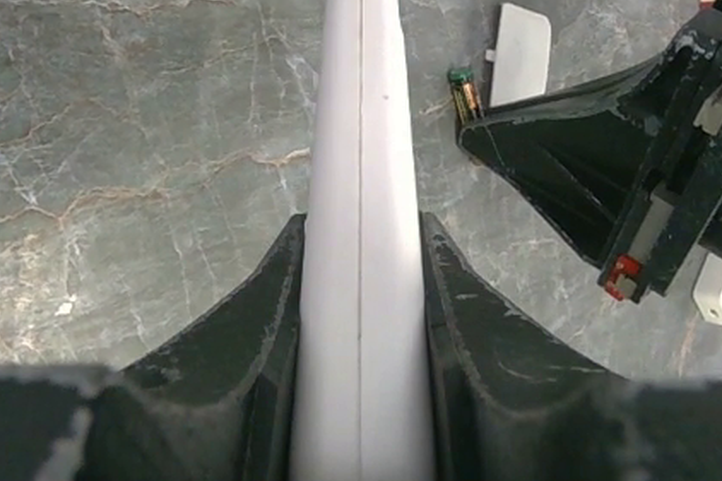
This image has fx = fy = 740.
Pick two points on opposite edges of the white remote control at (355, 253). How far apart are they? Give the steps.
Real span ≈ 1.6 cm
Edge pixels: (305, 253), (421, 253)
Span in pixels = 421 - 305 = 116 px
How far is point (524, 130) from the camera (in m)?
0.282
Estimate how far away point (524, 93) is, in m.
0.335
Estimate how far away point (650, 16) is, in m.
0.422
